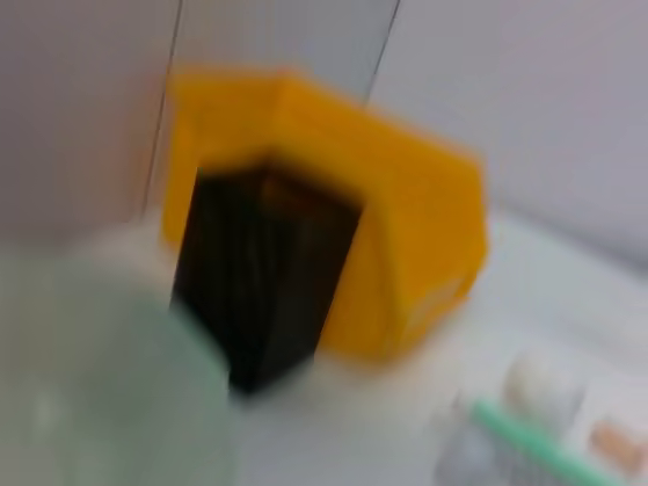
camera range to the pen holder (centimetres) ... 38.0
object width the pen holder (centimetres) ... 9.8
true distance the pen holder at (260,280) to the green stick at (567,465) (centimetres) ... 21.3
the green stick depth (centimetres) ... 41.7
